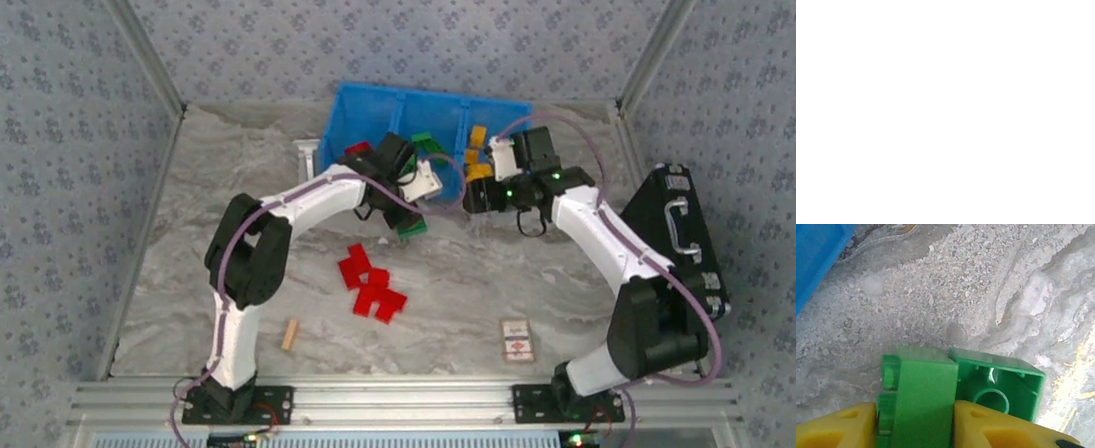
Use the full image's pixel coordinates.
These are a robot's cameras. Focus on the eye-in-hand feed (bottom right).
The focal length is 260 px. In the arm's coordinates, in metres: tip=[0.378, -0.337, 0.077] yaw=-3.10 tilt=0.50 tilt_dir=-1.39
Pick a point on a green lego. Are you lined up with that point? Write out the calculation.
Green lego: pixel (922, 405)
Going straight down, the gripper lands at: (912, 416)
Gap right in the picture ~ 0.004 m
Gap up in the picture ~ 0.007 m
Picture right, in the arm's axes = (cos(yaw), sin(yaw)) = (cos(-3.10), sin(-3.10)) = (-0.999, -0.042)
Picture up, in the arm's axes = (-sin(yaw), cos(yaw)) = (0.042, -0.999)
Move = gap right * picture right + gap up * picture up = 0.004 * (-0.999, -0.042) + 0.007 * (0.042, -0.999) = (-0.004, -0.007) m
Goal = tip + move = (0.378, -0.337) + (-0.004, -0.007) = (0.374, -0.344) m
Length of the move = sqrt((-0.004)**2 + (-0.007)**2) = 0.008 m
Lined up (within 0.02 m)? 0.008 < 0.02, so yes
